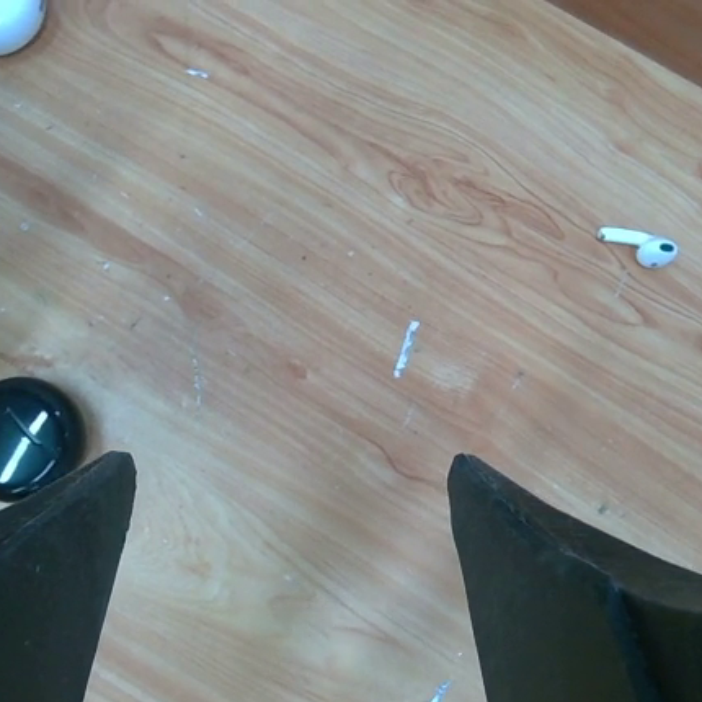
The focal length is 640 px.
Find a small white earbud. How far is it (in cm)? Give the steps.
Pixel: (657, 252)
Endpoints: (598, 238), (674, 257)
Size in pixels = √((674 - 598)² + (257 - 238)²) = 78 px
Actual size ≈ 3.2 cm
Depth = focal length × actual size / size in pixels = 640 × 3.2 / 78 = 26.3 cm
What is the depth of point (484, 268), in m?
0.281
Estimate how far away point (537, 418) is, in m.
0.273
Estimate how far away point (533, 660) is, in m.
0.095
